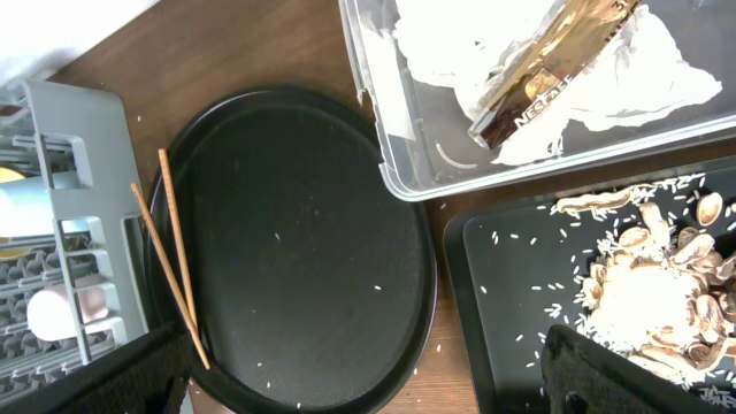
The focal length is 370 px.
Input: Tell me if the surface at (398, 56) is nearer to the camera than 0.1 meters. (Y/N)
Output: N
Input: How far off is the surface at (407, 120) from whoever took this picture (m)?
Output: 0.300 meters
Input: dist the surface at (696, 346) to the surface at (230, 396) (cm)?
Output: 44.2 centimeters
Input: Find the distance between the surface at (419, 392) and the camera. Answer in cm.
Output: 34.9 centimeters
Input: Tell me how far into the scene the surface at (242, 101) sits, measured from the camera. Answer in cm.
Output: 39.5 centimeters
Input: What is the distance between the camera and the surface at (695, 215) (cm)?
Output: 25.8 centimeters
